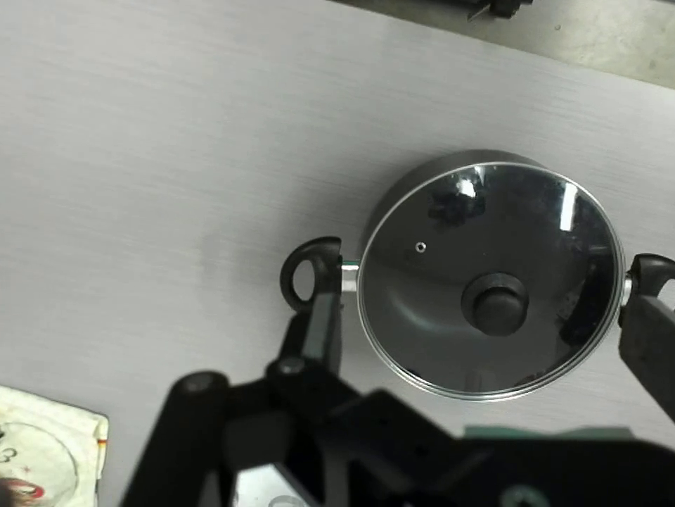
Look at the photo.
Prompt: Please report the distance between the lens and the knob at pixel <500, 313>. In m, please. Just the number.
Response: 0.448

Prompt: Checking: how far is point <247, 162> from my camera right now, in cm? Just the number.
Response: 57.1

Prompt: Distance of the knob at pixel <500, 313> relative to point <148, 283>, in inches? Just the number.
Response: 16.4

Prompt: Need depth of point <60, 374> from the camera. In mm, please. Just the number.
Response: 702

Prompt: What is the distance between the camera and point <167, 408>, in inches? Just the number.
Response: 4.2

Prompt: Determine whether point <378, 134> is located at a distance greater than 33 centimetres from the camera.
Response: Yes.

